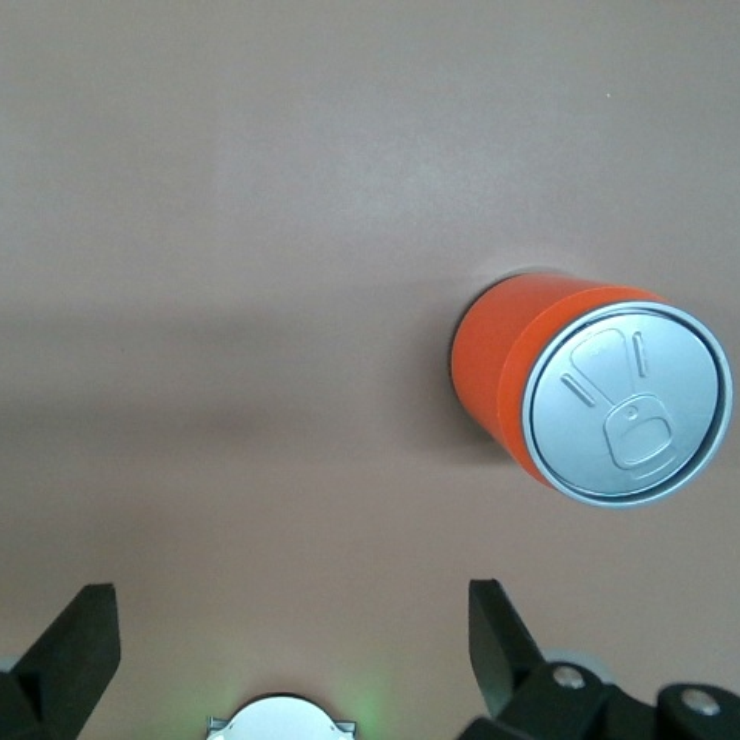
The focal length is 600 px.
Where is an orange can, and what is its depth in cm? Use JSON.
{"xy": [595, 381], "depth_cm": 44.4}
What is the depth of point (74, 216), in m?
0.605
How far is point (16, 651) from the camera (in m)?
0.716
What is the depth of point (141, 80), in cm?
57.8
